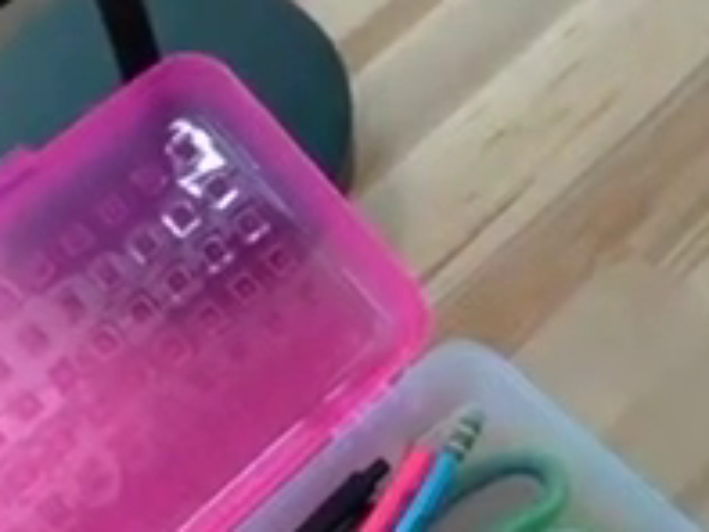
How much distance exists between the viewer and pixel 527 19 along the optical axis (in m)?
0.515

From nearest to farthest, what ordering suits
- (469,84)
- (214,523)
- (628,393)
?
(214,523) < (628,393) < (469,84)

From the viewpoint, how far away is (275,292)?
42.8cm

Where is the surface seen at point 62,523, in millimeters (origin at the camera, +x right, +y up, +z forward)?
(-100, -89, 394)

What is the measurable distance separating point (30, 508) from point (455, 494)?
146 mm

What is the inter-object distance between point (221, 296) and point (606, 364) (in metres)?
0.144

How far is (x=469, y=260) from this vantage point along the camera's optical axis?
0.455m

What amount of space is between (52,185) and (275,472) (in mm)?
123

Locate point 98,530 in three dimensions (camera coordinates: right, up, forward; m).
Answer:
(-0.088, -0.091, 0.395)

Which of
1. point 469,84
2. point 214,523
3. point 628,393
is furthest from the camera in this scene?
point 469,84

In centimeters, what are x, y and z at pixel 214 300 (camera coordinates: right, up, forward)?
(-5.1, -1.3, 42.4)

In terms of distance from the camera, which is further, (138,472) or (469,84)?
(469,84)

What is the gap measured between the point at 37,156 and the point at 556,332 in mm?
195

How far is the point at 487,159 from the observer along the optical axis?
47.8 cm

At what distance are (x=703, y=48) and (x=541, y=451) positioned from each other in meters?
0.206

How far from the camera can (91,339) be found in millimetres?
411

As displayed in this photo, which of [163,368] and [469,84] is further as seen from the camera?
[469,84]

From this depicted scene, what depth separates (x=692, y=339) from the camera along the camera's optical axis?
0.433 m

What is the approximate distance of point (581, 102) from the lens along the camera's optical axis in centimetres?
49.1

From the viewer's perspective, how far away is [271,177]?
424 mm

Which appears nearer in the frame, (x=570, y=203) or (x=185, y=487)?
(x=185, y=487)

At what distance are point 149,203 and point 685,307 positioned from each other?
0.663 ft

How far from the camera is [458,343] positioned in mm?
401
